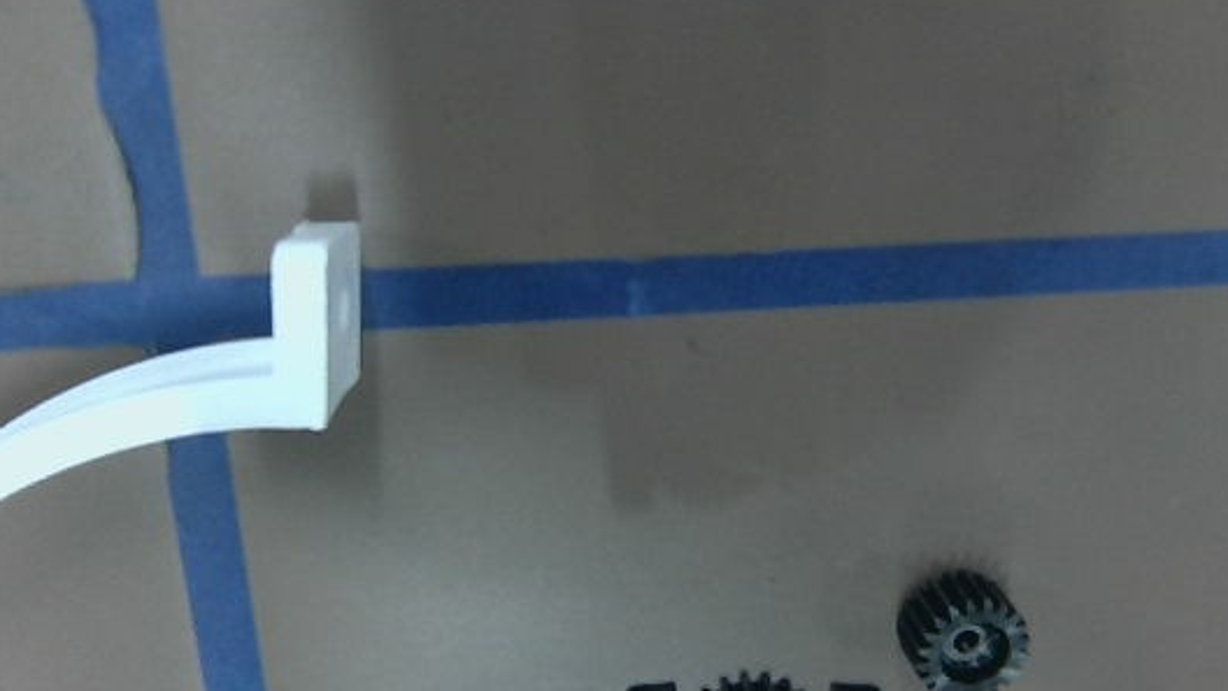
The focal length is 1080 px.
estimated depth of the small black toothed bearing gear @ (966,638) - 20 cm.
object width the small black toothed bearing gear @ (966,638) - 2 cm.
